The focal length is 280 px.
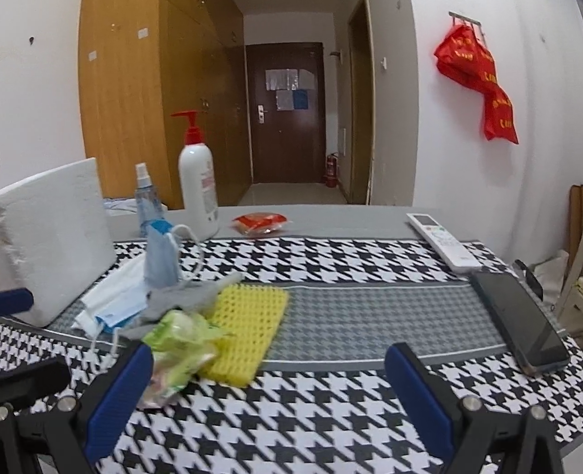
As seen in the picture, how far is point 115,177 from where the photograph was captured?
4.558 ft

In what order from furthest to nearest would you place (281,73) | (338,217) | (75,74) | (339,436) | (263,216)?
(281,73) → (75,74) → (338,217) → (263,216) → (339,436)

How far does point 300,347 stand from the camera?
0.22m

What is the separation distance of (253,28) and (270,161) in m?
2.00

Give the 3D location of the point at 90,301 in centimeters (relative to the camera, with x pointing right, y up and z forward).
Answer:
(-20.2, -6.1, 22.4)

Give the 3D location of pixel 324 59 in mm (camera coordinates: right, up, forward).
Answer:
(489, 2399, 3212)

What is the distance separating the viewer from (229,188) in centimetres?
268.7

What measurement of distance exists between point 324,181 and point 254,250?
3564 millimetres

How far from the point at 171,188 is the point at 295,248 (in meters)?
1.27

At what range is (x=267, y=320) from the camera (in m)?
0.23

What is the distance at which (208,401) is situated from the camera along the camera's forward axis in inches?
6.49

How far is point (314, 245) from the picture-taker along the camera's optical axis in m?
0.39

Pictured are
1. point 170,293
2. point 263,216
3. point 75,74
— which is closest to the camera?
point 170,293

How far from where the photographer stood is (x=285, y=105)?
350.2cm

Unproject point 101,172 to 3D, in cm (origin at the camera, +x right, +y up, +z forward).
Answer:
(-113.1, 42.4, 137.1)

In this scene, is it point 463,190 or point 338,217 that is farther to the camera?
point 463,190

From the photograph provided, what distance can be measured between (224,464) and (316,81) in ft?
12.96

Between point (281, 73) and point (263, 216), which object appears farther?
point (281, 73)

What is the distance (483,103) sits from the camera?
3.457 feet

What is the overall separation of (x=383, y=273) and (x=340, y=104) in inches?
134.31

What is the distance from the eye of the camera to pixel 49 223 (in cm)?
22.4

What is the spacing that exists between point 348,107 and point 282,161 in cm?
134.0

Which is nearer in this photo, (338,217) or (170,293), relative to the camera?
(170,293)
